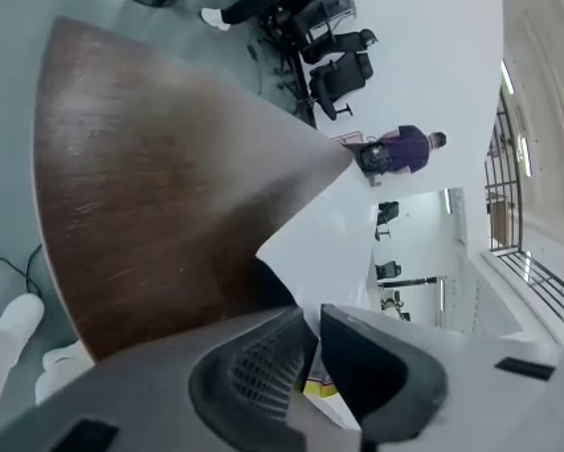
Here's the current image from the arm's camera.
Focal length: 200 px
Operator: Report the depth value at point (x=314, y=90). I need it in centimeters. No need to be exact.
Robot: Around 194 centimeters.
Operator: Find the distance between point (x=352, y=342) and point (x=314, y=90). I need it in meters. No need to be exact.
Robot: Looks like 2.46 meters.
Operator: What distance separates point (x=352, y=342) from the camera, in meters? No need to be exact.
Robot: I'd estimate 0.08 meters.
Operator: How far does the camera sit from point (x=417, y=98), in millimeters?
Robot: Maybe 1849 millimeters.
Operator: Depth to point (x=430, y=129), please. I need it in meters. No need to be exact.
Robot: Somewhere near 1.90 meters.
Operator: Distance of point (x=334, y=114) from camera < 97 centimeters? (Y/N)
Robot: N
